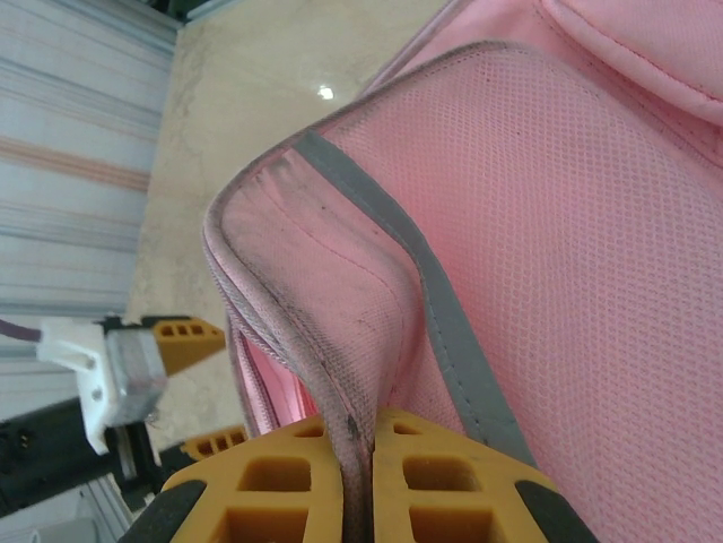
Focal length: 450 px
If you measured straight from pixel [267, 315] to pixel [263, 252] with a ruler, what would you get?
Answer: about 2.0 centimetres
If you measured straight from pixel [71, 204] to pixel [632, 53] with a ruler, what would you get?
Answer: about 75.0 centimetres
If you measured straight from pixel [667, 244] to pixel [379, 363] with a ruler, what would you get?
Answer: about 11.1 centimetres
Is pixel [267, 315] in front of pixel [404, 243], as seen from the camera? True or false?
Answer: true
